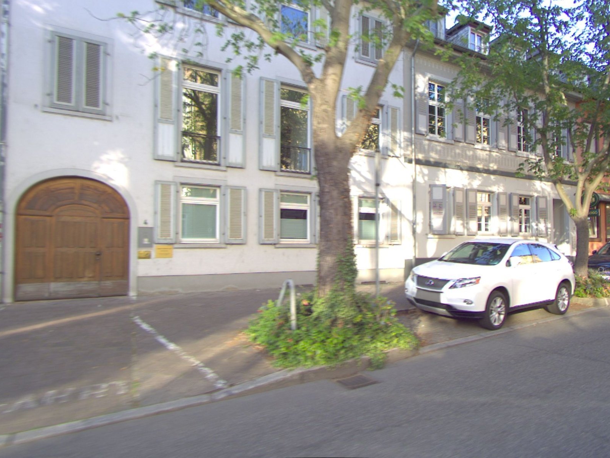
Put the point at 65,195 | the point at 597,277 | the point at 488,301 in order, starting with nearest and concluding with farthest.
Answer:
the point at 488,301
the point at 65,195
the point at 597,277

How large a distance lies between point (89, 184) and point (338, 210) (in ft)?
22.6

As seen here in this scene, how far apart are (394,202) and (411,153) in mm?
1864

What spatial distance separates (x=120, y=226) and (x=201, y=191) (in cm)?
216

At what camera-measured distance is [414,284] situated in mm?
7551

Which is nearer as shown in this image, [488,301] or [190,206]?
[488,301]

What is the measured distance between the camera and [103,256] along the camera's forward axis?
947 cm

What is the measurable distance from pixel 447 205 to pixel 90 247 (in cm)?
1177

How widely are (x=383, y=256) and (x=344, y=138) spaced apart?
25.7 feet

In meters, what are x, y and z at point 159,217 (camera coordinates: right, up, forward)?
(-3.67, 0.28, 9.79)

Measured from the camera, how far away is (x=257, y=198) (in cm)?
1088

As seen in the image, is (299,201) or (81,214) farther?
(299,201)

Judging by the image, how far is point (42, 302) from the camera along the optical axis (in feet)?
27.1

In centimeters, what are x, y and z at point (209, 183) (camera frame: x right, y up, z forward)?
(-260, 121, 1058)

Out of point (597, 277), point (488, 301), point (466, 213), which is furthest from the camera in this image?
point (466, 213)

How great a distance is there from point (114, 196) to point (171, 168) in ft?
4.92

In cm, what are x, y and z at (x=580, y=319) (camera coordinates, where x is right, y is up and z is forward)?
(575, -181, 745)

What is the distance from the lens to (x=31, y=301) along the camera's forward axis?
827 centimetres

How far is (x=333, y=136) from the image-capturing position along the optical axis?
18.5ft

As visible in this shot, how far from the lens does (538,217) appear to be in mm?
16313

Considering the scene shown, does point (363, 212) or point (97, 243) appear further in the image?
point (363, 212)

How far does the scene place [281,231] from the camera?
11485 mm

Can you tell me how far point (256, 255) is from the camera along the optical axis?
10.9m
